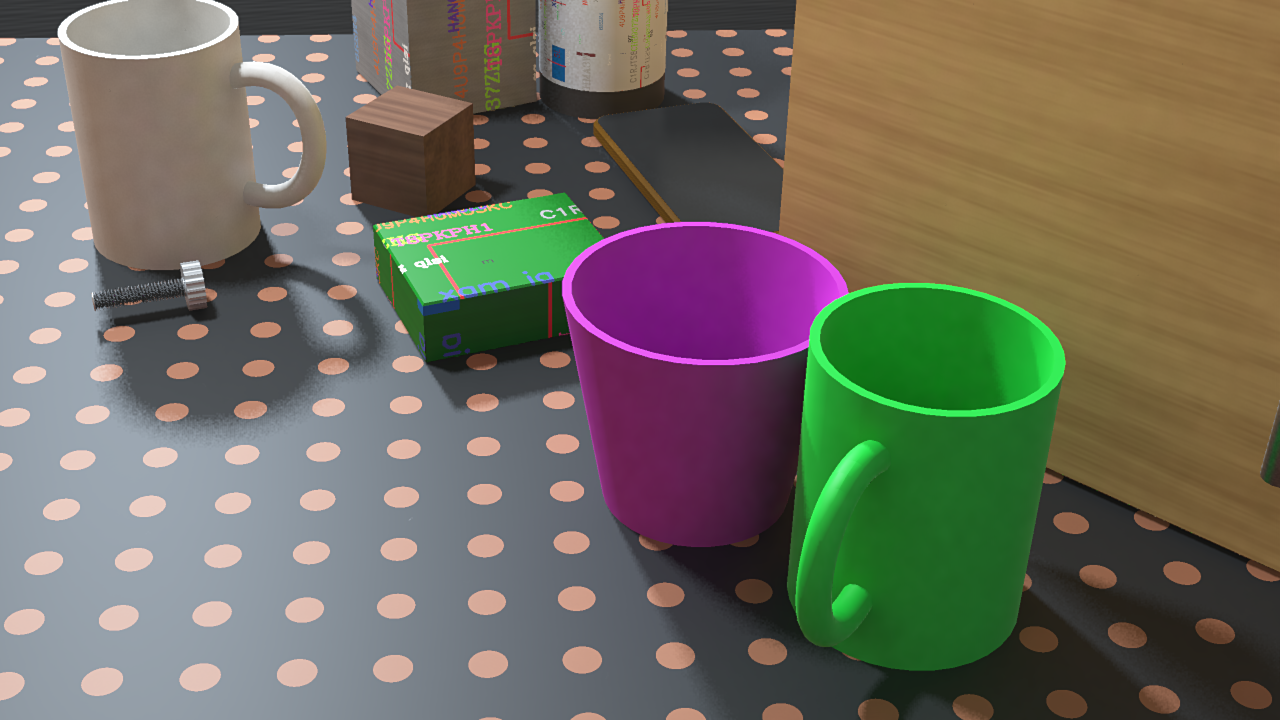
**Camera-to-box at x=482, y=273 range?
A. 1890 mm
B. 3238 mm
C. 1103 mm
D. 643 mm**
D.

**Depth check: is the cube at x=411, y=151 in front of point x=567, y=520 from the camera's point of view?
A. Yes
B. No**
B.

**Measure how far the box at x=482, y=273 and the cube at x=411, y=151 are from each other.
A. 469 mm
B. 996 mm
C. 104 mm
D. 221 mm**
C.

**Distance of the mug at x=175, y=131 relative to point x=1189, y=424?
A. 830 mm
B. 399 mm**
B.

